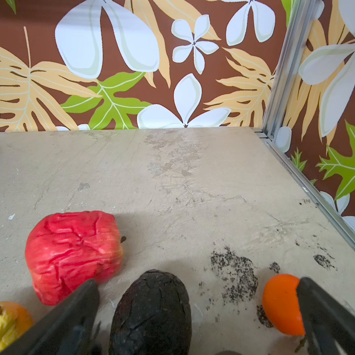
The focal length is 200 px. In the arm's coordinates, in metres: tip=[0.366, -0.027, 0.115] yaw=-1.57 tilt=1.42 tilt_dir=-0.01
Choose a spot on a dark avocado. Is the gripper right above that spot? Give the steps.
Dark avocado: at (151, 314)
Where the gripper would land: (191, 341)
Error right in the image ≈ -0.027 m
Error up in the image ≈ 0.009 m
Image right, in the arm's axes = (cos(yaw), sin(yaw)) = (cos(-1.57), sin(-1.57)) = (0.001, -1.000)
Image up, in the arm's axes = (-sin(yaw), cos(yaw)) = (1.000, 0.001)
Move = error right * image right + error up * image up = -0.027 * (0.001, -1.000) + 0.009 * (1.000, 0.001) = (0.009, 0.027) m
New position = tip + move = (0.366, -0.027) + (0.009, 0.027) = (0.375, 0.000) m
Distance to move = sqrt(0.009^2 + 0.027^2) = 0.028 m
Lined up (within 0.02 m)? 0.028 >= 0.02, so no
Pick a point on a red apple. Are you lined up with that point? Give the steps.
Red apple: at (74, 251)
Where the gripper would land: (191, 341)
Error right in the image ≈ -0.092 m
Error up in the image ≈ 0.045 m
Image right, in the arm's axes = (cos(yaw), sin(yaw)) = (cos(-1.57), sin(-1.57)) = (0.001, -1.000)
Image up, in the arm's axes = (-sin(yaw), cos(yaw)) = (1.000, 0.001)
Move = error right * image right + error up * image up = -0.092 * (0.001, -1.000) + 0.045 * (1.000, 0.001) = (0.045, 0.092) m
New position = tip + move = (0.366, -0.027) + (0.045, 0.092) = (0.411, 0.065) m
Distance to move = sqrt(0.045^2 + 0.092^2) = 0.102 m
Lined up (within 0.02 m)? 0.102 >= 0.02, so no
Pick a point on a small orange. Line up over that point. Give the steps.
Small orange: at (282, 304)
Where the gripper would land: (191, 341)
Error right in the image ≈ 0.074 m
Error up in the image ≈ 0.029 m
Image right, in the arm's axes = (cos(yaw), sin(yaw)) = (cos(-1.57), sin(-1.57)) = (0.001, -1.000)
Image up, in the arm's axes = (-sin(yaw), cos(yaw)) = (1.000, 0.001)
Move = error right * image right + error up * image up = 0.074 * (0.001, -1.000) + 0.029 * (1.000, 0.001) = (0.029, -0.074) m
New position = tip + move = (0.366, -0.027) + (0.029, -0.074) = (0.395, -0.101) m
Distance to move = sqrt(0.029^2 + (-0.074)^2) = 0.079 m
Lined up to begin with (within 0.02 m)? 0.079 >= 0.02, so no
